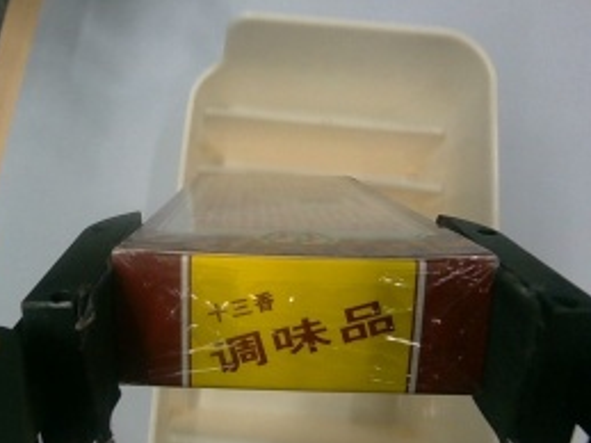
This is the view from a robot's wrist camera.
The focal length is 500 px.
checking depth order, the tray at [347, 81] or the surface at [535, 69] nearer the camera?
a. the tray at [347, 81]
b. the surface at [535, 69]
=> a
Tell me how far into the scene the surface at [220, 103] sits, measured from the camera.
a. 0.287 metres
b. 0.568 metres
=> a
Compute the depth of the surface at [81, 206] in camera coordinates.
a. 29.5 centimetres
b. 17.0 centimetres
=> a
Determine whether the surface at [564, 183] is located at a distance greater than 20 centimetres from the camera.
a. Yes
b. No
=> a
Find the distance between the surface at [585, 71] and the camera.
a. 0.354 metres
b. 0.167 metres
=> a
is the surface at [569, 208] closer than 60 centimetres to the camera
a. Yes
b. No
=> a
